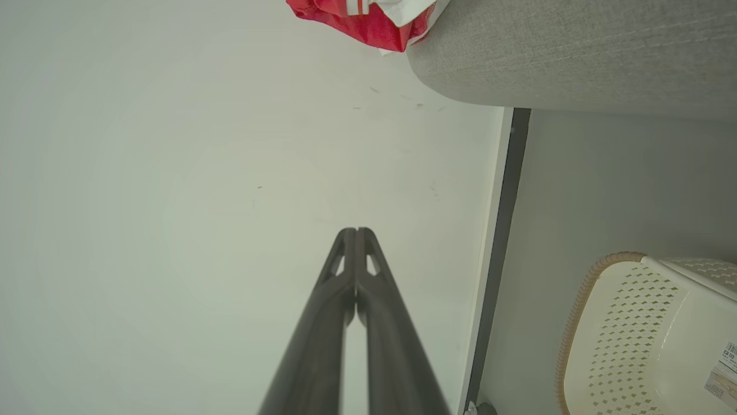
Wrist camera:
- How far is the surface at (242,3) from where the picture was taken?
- 513 millimeters
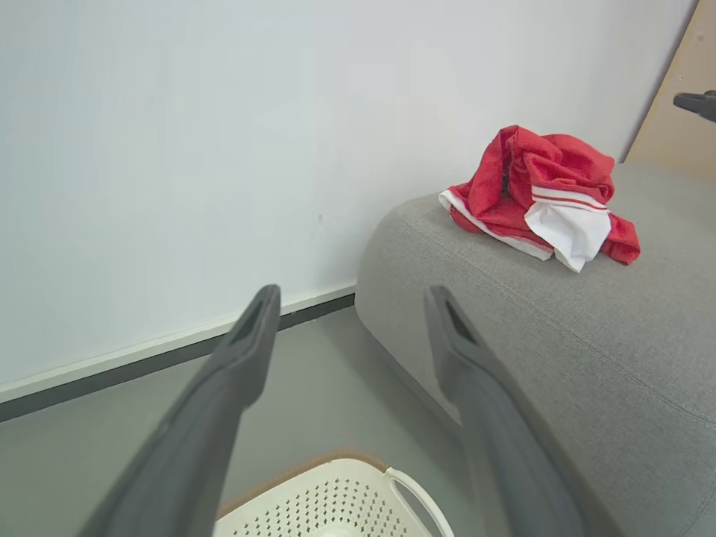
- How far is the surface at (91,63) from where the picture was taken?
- 390 millimeters
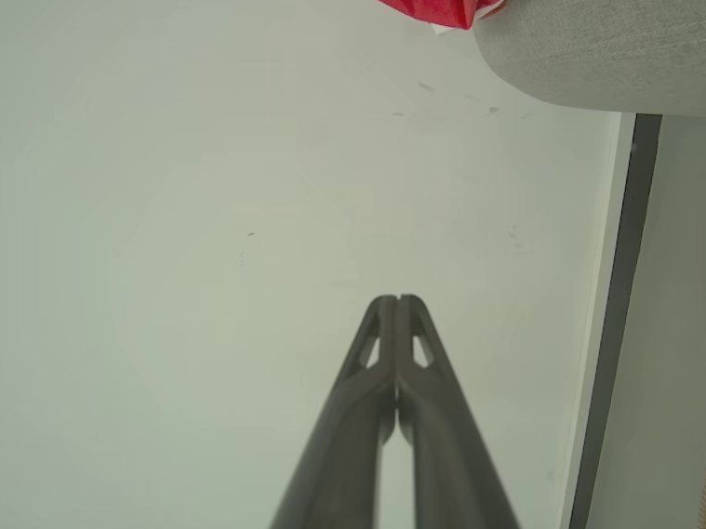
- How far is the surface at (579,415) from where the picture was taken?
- 755 millimeters
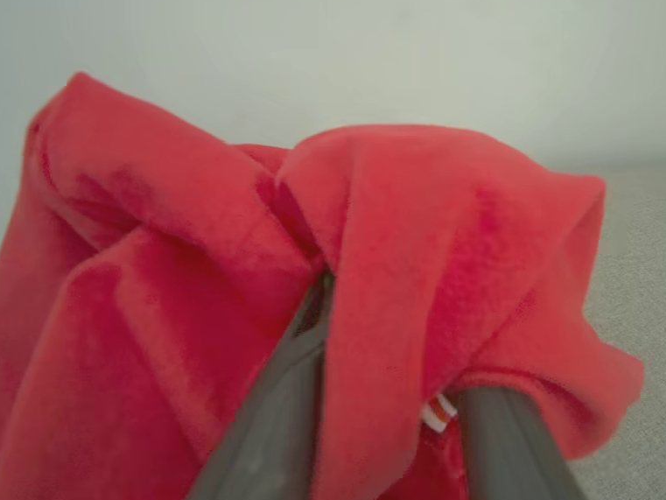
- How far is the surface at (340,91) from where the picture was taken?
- 374 millimeters
